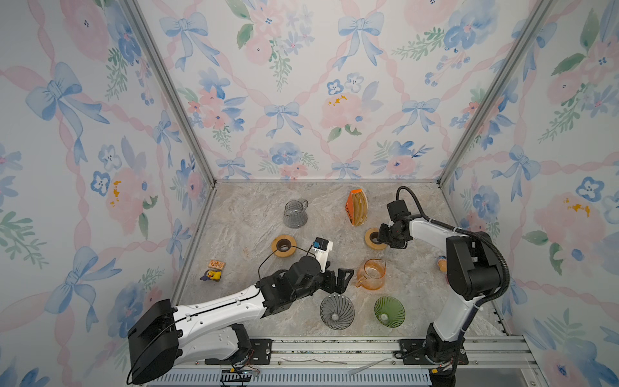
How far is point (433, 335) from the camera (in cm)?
67.7
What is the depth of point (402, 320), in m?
0.75
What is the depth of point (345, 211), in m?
1.12
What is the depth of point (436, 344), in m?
0.67
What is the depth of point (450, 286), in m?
0.56
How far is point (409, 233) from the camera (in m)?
0.73
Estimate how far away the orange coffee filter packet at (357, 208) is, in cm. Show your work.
Endpoints: (357, 188), (357, 227)
Actual size ≈ 17.0 cm
Size in the image = 227 − 188 = 39 px
Focal length ≈ 240 px
Distance = focal length × actual size ÷ size in the image = 240 × 17.0 ÷ 39 = 104.6 cm
